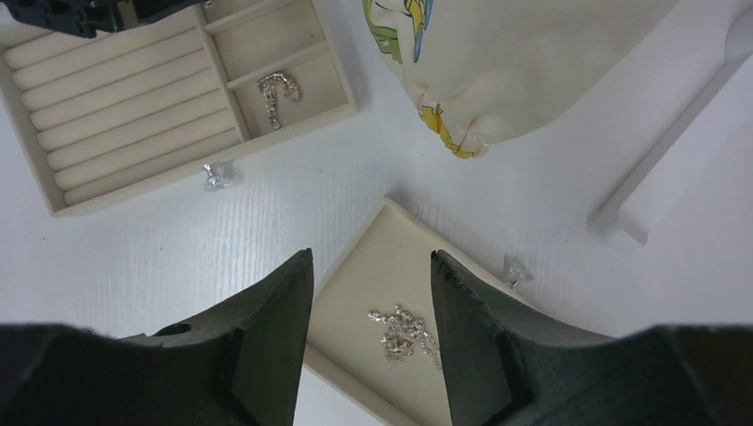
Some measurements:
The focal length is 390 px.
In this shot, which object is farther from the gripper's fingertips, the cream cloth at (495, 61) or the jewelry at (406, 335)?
The jewelry
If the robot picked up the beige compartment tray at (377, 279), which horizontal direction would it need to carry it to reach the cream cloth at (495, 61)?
Right
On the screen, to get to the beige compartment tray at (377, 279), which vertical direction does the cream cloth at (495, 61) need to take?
Down
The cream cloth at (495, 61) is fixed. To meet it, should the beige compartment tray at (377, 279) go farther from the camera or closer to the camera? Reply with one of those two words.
Closer
